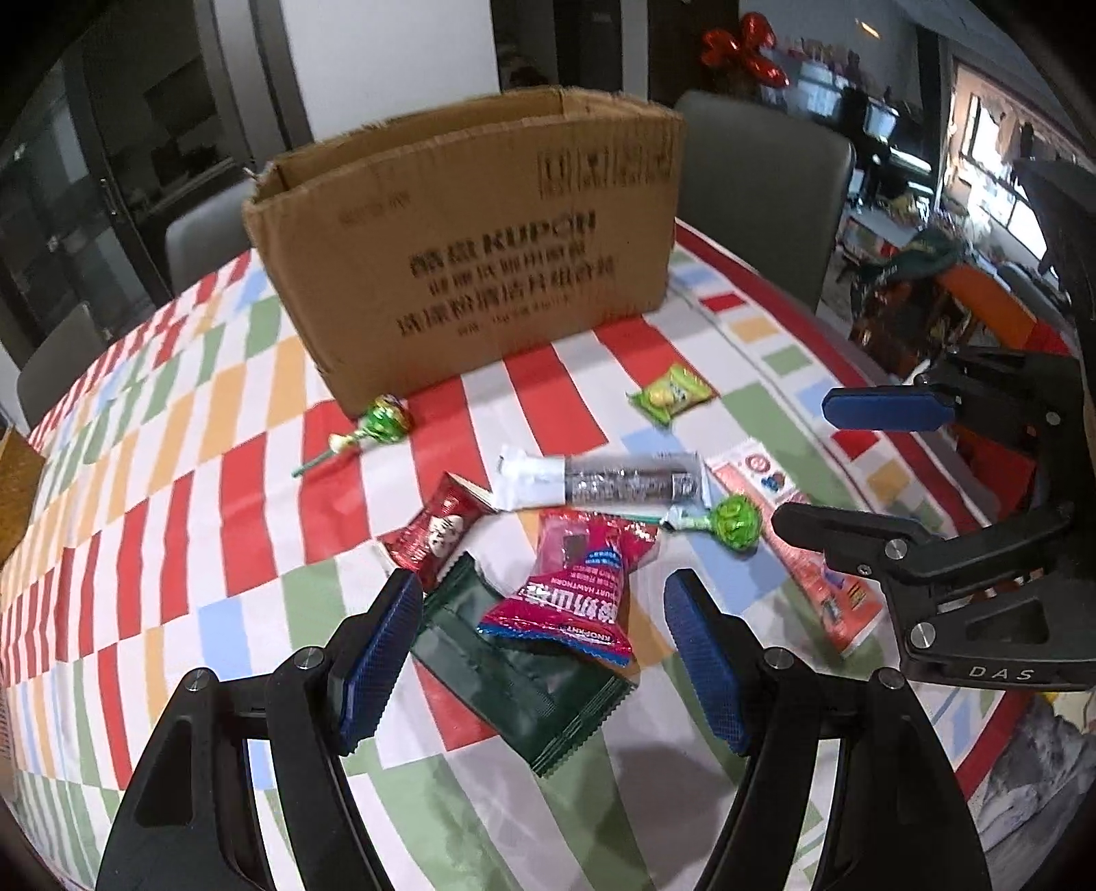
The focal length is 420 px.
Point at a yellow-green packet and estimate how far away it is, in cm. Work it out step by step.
Pixel: (671, 393)
Edge pixels: (659, 378), (682, 412)
Size in the image = √((682 − 659)² + (412 − 378)²) = 41 px
Actual size ≈ 2.3 cm
Depth = focal length × actual size / size in the image = 420 × 2.3 / 41 = 23.6 cm
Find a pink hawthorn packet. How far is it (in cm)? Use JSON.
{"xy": [576, 590], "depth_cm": 14.9}
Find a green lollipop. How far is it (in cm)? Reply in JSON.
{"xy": [733, 522], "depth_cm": 17.2}
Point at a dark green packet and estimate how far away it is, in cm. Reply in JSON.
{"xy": [521, 685], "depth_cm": 15.0}
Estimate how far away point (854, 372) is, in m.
0.245
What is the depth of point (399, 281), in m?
0.184
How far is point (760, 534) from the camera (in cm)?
18.7
